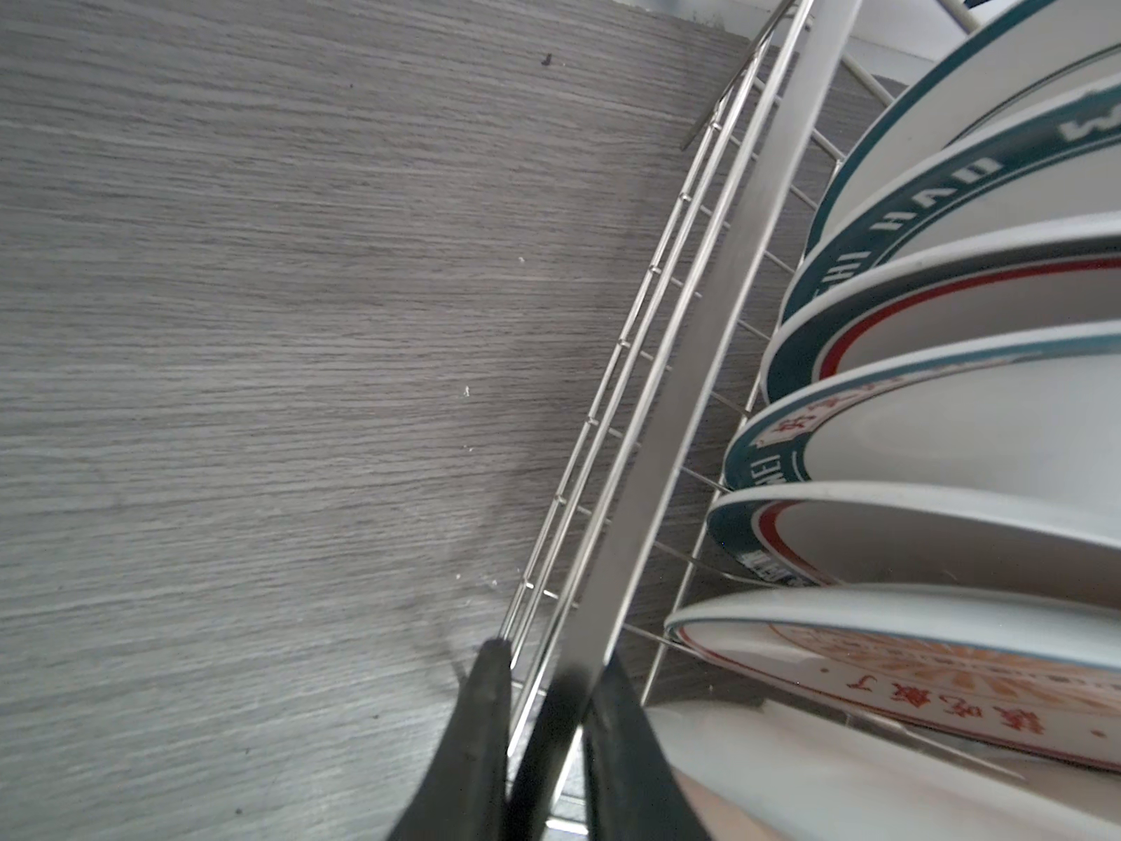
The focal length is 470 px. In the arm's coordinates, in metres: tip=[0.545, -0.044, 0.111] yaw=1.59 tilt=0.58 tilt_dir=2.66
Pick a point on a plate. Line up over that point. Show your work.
Plate: pixel (1097, 267)
Going straight down, the gripper lands at: (539, 674)
Error right in the image ≈ 0.103 m
Error up in the image ≈ 0.074 m
Image right, in the arm's axes = (cos(yaw), sin(yaw)) = (cos(1.59), sin(1.59)) = (-0.019, 1.000)
Image up, in the arm's axes = (-sin(yaw), cos(yaw)) = (-1.000, -0.019)
Move = error right × image right + error up × image up = 0.103 × (-0.019, 1.000) + 0.074 × (-1.000, -0.019) = (-0.076, 0.102) m
Target = tip + move = (0.545, -0.044) + (-0.076, 0.102) = (0.469, 0.058) m
Length of the move = √((-0.076)² + 0.102²) = 0.127 m
Lined up before the move (within 0.02 m)? 0.127 ≥ 0.02, so no
